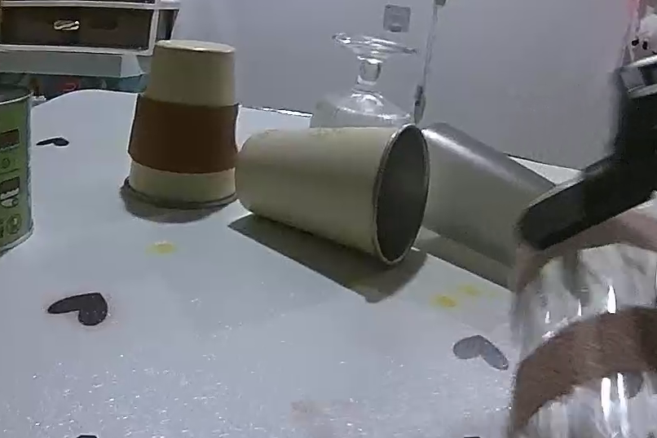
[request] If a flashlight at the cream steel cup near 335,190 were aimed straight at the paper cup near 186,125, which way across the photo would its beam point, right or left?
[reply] left
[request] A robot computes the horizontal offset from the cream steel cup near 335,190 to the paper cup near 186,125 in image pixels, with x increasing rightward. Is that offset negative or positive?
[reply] negative
